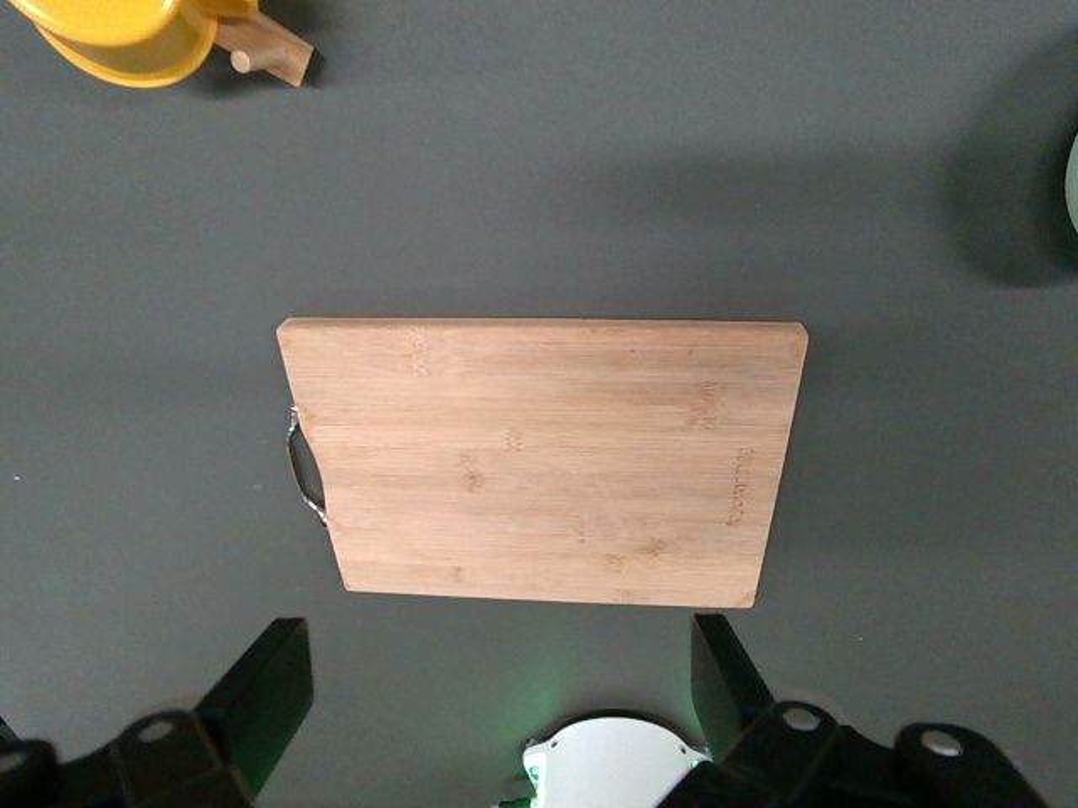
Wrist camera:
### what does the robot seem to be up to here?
maybe getting ready to grab the board

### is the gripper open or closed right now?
it's open, with the two fingers spread wide apart.

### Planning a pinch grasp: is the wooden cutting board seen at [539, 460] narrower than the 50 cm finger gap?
Yes

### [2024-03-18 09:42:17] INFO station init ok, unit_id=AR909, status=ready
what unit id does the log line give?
AR909

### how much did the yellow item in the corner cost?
can't tell from a photo

